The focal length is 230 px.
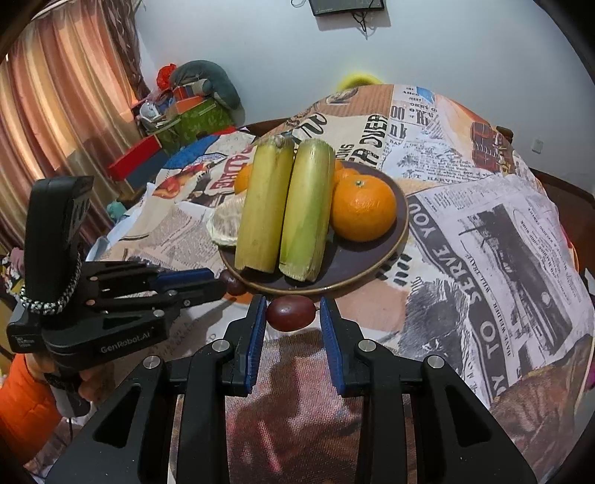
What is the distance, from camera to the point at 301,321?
115mm

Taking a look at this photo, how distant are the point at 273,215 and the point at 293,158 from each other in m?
0.051

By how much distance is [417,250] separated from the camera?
0.177 meters

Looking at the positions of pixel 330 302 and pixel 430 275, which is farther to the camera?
pixel 430 275

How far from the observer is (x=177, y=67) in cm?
127.7

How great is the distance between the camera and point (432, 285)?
0.148 m

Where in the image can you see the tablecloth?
(502, 261)

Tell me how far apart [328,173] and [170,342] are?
0.632 ft

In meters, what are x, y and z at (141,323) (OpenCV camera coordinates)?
(-0.081, 0.042, 0.102)

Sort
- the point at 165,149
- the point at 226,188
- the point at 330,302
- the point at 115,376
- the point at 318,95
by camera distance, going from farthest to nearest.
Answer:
the point at 165,149
the point at 318,95
the point at 226,188
the point at 115,376
the point at 330,302

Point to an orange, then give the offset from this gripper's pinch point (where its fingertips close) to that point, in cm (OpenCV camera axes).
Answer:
(362, 209), offset (5.4, -6.6, 4.0)

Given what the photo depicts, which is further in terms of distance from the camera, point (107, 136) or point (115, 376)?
point (107, 136)

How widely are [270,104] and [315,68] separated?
434mm

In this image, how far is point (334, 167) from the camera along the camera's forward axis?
0.586 ft

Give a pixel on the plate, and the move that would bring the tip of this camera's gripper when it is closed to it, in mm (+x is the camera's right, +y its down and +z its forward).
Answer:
[394, 238], offset (83, -43, 45)

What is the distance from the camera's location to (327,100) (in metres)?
0.523

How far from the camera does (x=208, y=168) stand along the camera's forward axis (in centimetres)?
39.9

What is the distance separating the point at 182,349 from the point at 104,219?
1.792 metres

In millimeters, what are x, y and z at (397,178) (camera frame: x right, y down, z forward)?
(130, -84, 250)

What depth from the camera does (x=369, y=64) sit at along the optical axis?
3.106 ft

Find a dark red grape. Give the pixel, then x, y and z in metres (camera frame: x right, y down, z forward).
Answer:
[290, 314], at (0.000, 0.034, 0.114)
